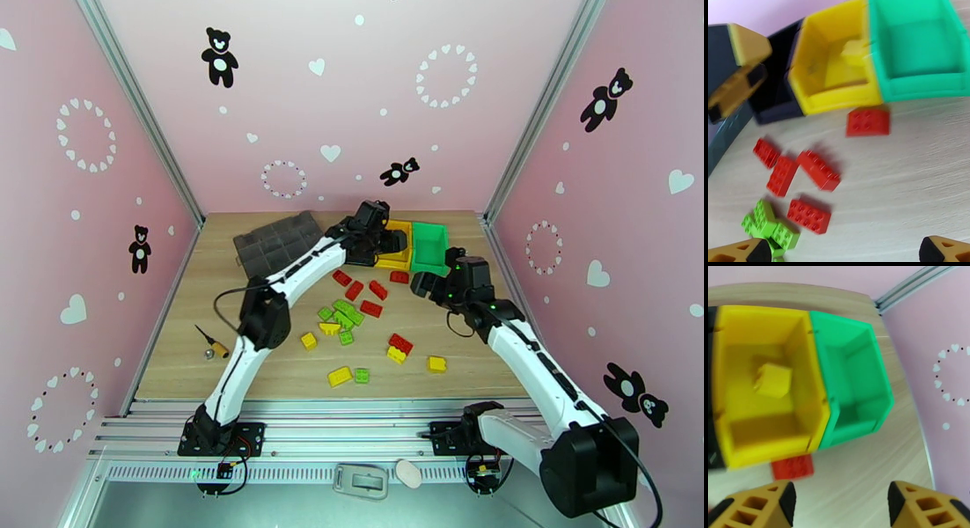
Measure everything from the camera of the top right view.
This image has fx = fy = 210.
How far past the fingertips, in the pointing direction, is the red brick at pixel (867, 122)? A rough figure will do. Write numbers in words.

Nineteen centimetres

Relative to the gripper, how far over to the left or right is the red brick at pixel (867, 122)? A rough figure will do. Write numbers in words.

Right by three centimetres

